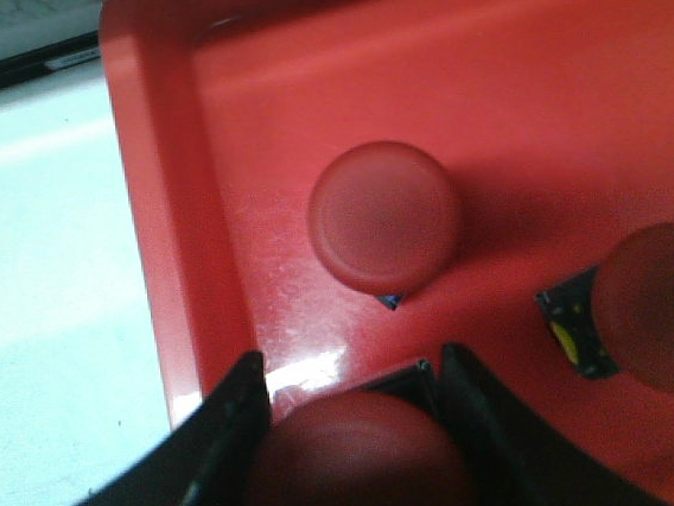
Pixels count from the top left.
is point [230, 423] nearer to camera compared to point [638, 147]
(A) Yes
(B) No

(A)

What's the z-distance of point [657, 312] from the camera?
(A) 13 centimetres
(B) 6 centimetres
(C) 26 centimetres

(A)

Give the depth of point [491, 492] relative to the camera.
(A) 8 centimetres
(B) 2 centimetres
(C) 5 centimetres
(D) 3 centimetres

(A)

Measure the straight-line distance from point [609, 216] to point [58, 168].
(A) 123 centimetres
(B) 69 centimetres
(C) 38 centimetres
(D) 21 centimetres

(D)

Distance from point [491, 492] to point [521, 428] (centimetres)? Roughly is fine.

1 centimetre

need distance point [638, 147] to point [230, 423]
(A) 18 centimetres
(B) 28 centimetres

(A)

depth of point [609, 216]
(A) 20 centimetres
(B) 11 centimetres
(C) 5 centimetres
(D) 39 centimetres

(A)

